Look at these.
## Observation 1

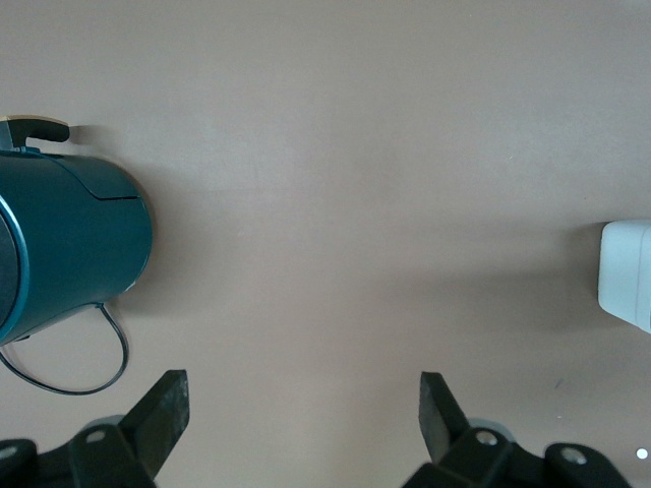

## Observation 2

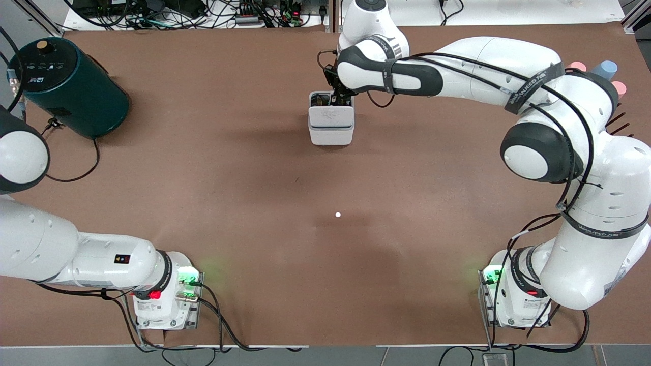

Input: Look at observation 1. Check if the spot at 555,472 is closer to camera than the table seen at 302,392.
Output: yes
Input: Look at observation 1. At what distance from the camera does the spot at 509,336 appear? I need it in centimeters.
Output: 63.3 centimetres
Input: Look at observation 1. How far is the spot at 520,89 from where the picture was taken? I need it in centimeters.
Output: 57.5 centimetres
